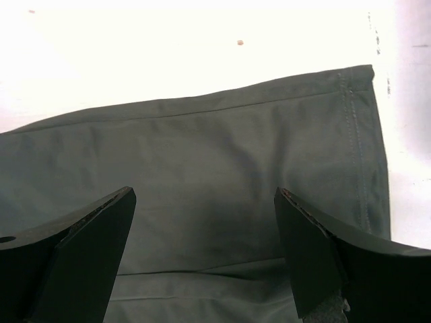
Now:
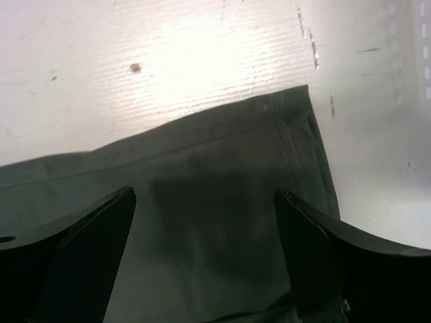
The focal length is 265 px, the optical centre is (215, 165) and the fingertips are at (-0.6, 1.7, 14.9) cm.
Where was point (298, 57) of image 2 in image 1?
[365, 46]
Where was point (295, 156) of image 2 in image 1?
[355, 120]
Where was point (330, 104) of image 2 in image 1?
[387, 84]
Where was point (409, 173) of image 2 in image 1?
out of view
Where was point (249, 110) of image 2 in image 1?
[324, 79]
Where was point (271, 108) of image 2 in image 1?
[342, 78]
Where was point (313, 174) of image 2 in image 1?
[368, 137]
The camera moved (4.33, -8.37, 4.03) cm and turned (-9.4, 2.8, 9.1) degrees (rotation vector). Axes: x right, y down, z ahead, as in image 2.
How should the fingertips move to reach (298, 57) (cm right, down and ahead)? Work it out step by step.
Same point in image 1: (365, 46)
Lens distortion: small
Without the rotation = (365, 46) rotated by (9.4, -2.8, -9.1) degrees = (337, -31)
Parallax in y = -31 - 57 = -88 px
Pixels from centre = -31 - 165 = -196 px
Depth = (focal length · move down - pixels from centre · move ahead) / parallax = (265 · (-8.37) - (-196) · 4.03) / (-88) = (-2218.05 - (-789.88)) / (-88) = -1428.17 / (-88) = 16.2 cm
Right of the camera = (x - centre x) · depth / focal length = (298 - 215) · 16.2 / 265 = 5.1 cm
Down from the camera = (y - centre y) · depth / focal length = (57 - 165) · 16.2 / 265 = -6.6 cm
From the fingertips = (right, down, depth) - fingertips = (5.1, -6.6, 16.2) - (-0.6, 1.7, 14.9) = (5.7, -8.3, 1.3) cm
Would the fingertips close on that exact spot? no
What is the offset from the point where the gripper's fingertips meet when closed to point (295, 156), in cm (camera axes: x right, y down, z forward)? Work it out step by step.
Same point in image 1: (355, 120)
Lens distortion: small
Without the rotation = (355, 120) rotated by (9.4, -2.8, -9.1) degrees = (333, 54)
Parallax in y = 54 - 156 = -102 px
Pixels from centre = 54 - 165 = -111 px
Depth = (focal length · move down - pixels from centre · move ahead) / parallax = (265 · (-8.37) - (-111) · 4.03) / (-102) = (-2218.05 - (-447.33)) / (-102) = -1770.72 / (-102) = 17.4 cm
Right of the camera = (x - centre x) · depth / focal length = (295 - 215) · 17.4 / 265 = 5.3 cm
Down from the camera = (y - centre y) · depth / focal length = (156 - 165) · 17.4 / 265 = -0.6 cm
From the fingertips = (right, down, depth) - fingertips = (5.3, -0.6, 17.4) - (-0.6, 1.7, 14.9) = (5.9, -2.3, 2.5) cm
Would the fingertips close on that exact spot? no
